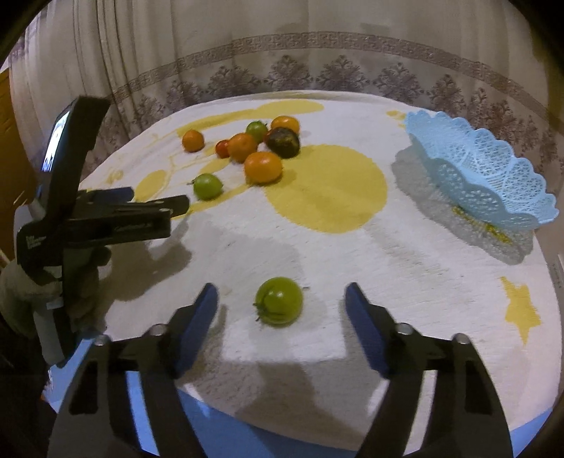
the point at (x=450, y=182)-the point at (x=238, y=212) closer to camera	the point at (x=450, y=182)
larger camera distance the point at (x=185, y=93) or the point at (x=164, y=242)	the point at (x=185, y=93)
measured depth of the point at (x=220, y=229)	193 millimeters
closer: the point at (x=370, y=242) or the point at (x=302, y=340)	the point at (x=302, y=340)
